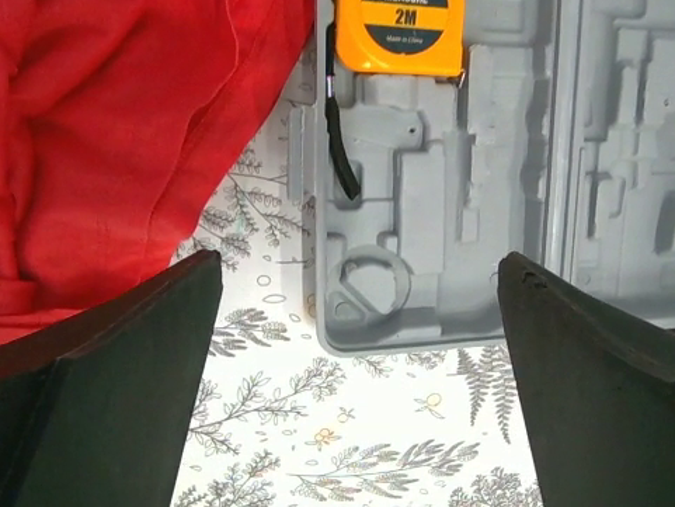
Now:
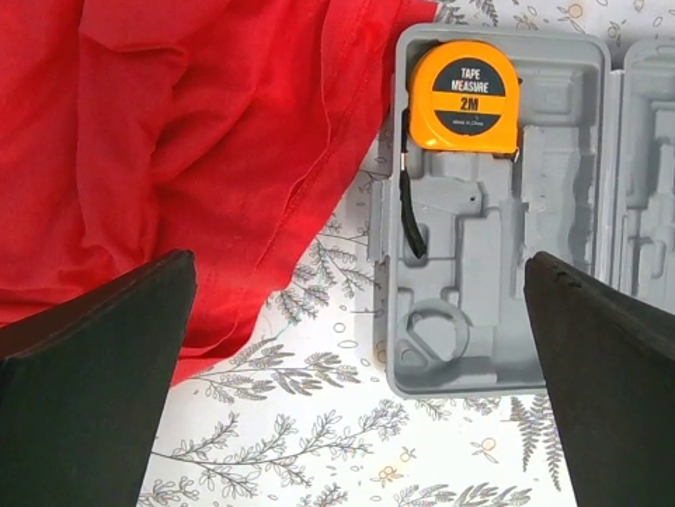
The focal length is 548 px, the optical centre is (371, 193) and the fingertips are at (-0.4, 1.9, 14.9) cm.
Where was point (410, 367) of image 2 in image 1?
[345, 322]
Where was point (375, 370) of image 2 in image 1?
[306, 326]
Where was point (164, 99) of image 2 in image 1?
[25, 7]
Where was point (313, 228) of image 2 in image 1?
[222, 165]
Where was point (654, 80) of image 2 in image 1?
out of view
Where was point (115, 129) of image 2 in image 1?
out of view
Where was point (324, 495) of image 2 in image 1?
[254, 462]
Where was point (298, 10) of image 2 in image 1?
out of view
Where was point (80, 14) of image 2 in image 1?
out of view
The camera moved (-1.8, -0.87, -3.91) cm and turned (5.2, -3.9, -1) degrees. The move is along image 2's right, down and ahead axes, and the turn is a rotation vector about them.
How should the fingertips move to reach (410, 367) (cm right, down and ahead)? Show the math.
Match in image 1: (345, 322)
Lens distortion: small
Without the rotation = (345, 322) rotated by (-5.2, 3.9, 1) degrees = (379, 375)
Parallax in x = 379 - 410 = -31 px
Pixels from centre = 379 - 371 = 8 px
Depth = (focal length * move right - pixels from centre * move ahead) / parallax = (548 * (-1.8) - 8 * (-3.91)) / (-31) = (-986.4 - (-31.28)) / (-31) = -955.12 / (-31) = 30.8 cm
Right of the camera = (x - centre x) * depth / focal length = (410 - 371) * 30.8 / 548 = 2.2 cm
Down from the camera = (y - centre y) * depth / focal length = (367 - 193) * 30.8 / 548 = 9.8 cm
Offset = (right, down, depth) - fingertips = (2.2, 9.8, 30.8) - (-0.4, 1.9, 14.9) = (2.6, 7.9, 15.9) cm
Between the fingers? no
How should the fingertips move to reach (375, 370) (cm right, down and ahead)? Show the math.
Match in image 1: (306, 326)
Lens distortion: small
Without the rotation = (306, 326) rotated by (-5.2, 3.9, 1) degrees = (340, 378)
Parallax in x = 340 - 375 = -35 px
Pixels from centre = 340 - 371 = -31 px
Depth = (focal length * move right - pixels from centre * move ahead) / parallax = (548 * (-1.8) - (-31) * (-3.91)) / (-35) = (-986.4 - 121.21) / (-35) = -1107.61 / (-35) = 31.6 cm
Right of the camera = (x - centre x) * depth / focal length = (375 - 371) * 31.6 / 548 = 0.2 cm
Down from the camera = (y - centre y) * depth / focal length = (370 - 193) * 31.6 / 548 = 10.2 cm
Offset = (right, down, depth) - fingertips = (0.2, 10.2, 31.6) - (-0.4, 1.9, 14.9) = (0.6, 8.3, 16.7) cm
Between the fingers? no
